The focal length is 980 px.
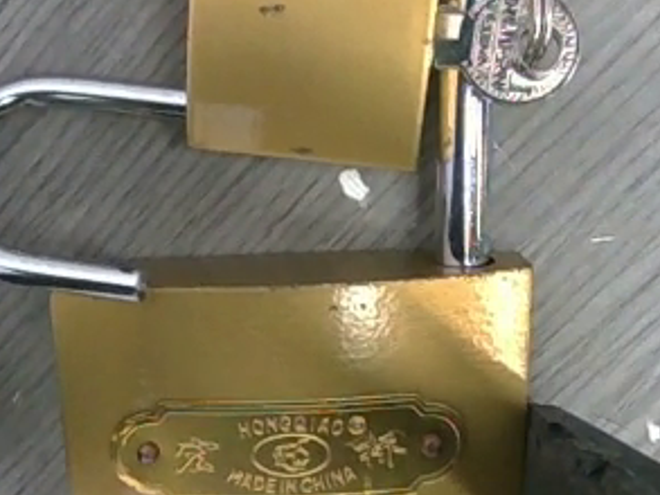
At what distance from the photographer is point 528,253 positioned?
5.82 inches

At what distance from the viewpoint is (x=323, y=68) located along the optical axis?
12.7cm

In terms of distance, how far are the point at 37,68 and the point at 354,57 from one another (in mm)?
46

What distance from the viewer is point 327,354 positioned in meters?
0.133

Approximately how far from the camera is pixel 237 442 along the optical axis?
0.135 meters

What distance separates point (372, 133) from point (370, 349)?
1.14 inches

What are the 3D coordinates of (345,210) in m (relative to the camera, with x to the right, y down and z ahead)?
(0.002, -0.005, 0.144)

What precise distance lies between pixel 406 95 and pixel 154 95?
35 millimetres

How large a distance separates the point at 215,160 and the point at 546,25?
0.160ft

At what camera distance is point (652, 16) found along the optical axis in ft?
0.461

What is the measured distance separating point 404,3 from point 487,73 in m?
0.014

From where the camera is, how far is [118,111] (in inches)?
5.42

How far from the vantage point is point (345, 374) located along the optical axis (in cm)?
13.4

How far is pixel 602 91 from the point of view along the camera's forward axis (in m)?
0.143

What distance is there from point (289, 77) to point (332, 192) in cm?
2.2

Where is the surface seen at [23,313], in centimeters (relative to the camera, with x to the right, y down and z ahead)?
(-4.7, 1.0, 14.5)

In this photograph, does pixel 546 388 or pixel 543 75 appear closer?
pixel 543 75

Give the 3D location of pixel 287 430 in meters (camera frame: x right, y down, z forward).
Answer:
(-0.006, 0.026, 0.135)

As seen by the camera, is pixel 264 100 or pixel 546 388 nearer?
pixel 264 100

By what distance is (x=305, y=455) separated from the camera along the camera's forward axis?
13.6 cm
